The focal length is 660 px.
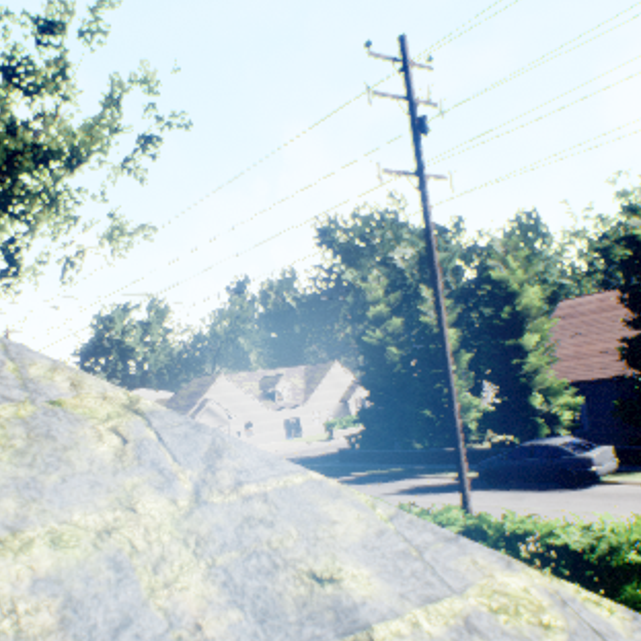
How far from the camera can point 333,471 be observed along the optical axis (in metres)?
35.8

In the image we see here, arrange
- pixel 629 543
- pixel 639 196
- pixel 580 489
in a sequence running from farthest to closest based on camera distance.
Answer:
pixel 639 196 > pixel 580 489 > pixel 629 543

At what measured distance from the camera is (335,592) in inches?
41.7

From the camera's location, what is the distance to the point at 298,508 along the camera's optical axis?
4.00 ft

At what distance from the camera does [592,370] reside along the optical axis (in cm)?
3263

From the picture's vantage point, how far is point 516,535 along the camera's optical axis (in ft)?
37.8

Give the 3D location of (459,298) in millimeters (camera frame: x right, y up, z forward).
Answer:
(7627, 889, 39314)

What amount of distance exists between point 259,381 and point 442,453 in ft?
133

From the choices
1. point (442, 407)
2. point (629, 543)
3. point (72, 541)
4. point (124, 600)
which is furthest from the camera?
point (442, 407)

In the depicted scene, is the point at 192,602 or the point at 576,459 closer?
the point at 192,602

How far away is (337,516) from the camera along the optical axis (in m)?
1.24

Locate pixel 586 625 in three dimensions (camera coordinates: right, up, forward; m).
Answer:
(0.47, -0.55, 1.19)

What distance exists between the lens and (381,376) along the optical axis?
38112mm

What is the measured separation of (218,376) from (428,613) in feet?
211

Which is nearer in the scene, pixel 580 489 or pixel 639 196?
pixel 580 489

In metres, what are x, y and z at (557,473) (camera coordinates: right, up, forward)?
(8.40, -5.72, 24.56)

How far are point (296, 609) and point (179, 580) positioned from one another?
19 centimetres

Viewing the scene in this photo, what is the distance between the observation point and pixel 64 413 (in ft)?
4.10

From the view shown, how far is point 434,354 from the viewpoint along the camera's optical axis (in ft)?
116

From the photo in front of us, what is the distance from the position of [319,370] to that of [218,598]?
74244 mm

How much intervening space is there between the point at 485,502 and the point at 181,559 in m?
23.5

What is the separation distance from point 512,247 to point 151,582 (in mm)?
33066
